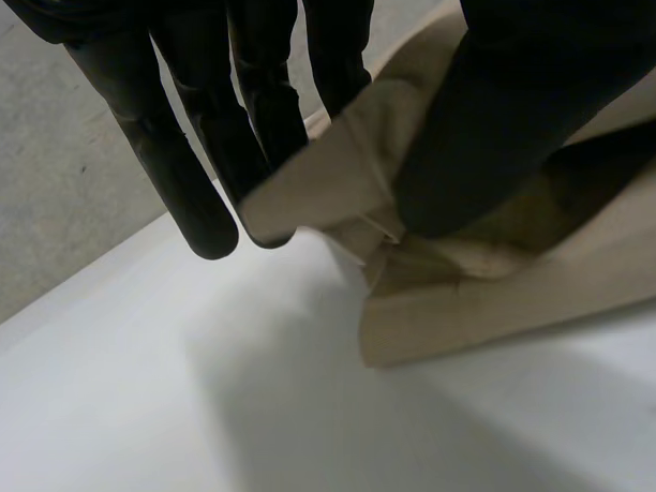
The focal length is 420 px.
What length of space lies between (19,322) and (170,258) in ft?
0.656

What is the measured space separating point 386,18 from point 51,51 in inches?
19.54

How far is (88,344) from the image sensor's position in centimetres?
36.9

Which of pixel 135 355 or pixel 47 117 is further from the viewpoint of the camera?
pixel 47 117

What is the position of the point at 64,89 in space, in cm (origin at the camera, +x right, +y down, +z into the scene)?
(-31.4, -18.7, 49.7)

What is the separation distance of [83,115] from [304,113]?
30.6cm

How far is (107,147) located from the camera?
529mm

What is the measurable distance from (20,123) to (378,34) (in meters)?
0.534

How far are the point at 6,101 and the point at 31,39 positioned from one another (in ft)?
0.251

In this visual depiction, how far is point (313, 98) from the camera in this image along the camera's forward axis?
660 millimetres

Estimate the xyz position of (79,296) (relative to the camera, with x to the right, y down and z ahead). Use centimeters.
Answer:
(-27.6, 5.6, 46.2)

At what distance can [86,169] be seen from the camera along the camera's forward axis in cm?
52.0

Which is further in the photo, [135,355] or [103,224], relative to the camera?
[103,224]

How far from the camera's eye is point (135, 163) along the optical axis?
1.796 feet

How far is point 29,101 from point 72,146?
0.206 ft

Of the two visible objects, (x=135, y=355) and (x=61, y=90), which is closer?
(x=135, y=355)

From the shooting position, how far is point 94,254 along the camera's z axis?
53.9cm

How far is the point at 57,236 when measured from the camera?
1.694 ft

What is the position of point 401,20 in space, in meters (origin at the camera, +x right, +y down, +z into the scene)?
(0.125, -0.384, 0.718)

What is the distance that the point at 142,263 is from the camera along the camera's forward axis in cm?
46.7

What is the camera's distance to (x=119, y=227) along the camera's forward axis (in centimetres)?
54.9
